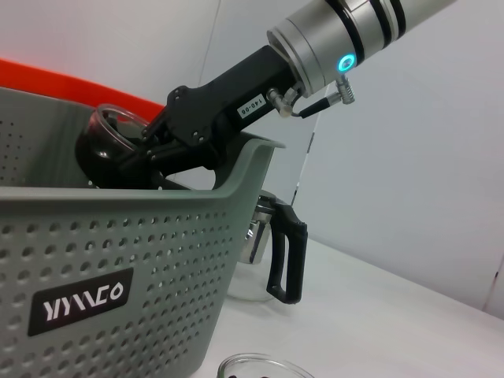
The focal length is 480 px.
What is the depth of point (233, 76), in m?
0.373
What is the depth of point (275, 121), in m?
0.829
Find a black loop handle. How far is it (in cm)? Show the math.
Location: (286, 224)
Edge pixels: (285, 302), (290, 206)
Apparent size = √((290 - 285)² + (302 - 206)²) = 96 px
Physical size ≈ 10.8 cm
Depth = focal length × physical size / apparent size = 480 × 10.8 / 96 = 54.0 cm
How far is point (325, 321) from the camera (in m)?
0.567
